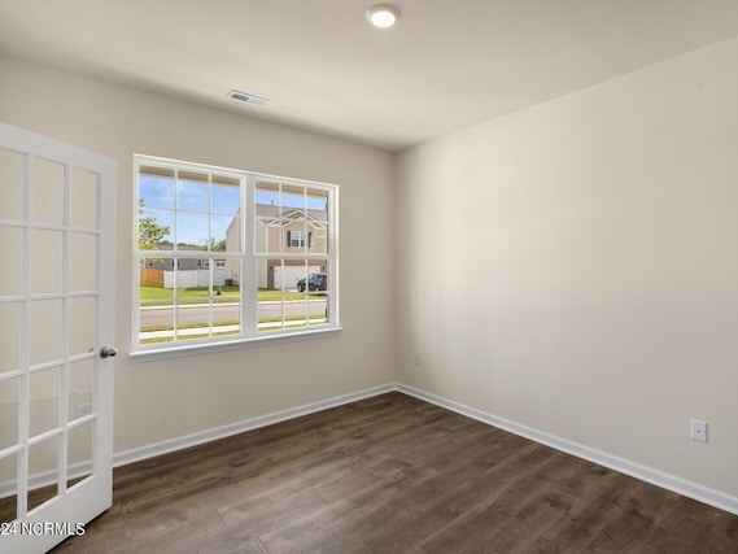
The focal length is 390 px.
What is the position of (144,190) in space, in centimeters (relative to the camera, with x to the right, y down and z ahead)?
(-173, -67, 309)

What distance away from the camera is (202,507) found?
2.34 m

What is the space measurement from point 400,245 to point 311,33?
8.44 feet

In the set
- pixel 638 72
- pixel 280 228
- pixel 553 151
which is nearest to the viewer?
pixel 638 72

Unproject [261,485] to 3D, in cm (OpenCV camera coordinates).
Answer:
(-69, 135, 257)

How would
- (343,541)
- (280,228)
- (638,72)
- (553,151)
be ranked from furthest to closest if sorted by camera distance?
(280,228)
(553,151)
(638,72)
(343,541)

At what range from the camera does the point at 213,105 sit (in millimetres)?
3228

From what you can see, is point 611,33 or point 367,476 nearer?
point 611,33

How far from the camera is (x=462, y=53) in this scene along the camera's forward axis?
241 centimetres

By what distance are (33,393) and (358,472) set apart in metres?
1.92

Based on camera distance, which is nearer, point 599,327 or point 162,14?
point 162,14

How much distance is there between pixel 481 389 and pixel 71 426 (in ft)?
9.96

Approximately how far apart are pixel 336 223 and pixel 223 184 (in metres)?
1.16

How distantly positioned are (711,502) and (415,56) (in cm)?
325

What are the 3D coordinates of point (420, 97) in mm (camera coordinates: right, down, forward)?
(412, -1406, 3062)

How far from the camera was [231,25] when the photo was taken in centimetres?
219

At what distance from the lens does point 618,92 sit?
8.76 ft

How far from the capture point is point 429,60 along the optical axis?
250cm

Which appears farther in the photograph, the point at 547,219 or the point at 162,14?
the point at 547,219

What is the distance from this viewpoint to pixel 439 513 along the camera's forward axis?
225 cm

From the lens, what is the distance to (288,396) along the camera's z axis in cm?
371

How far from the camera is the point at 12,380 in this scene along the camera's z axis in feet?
6.61

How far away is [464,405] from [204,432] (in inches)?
92.0
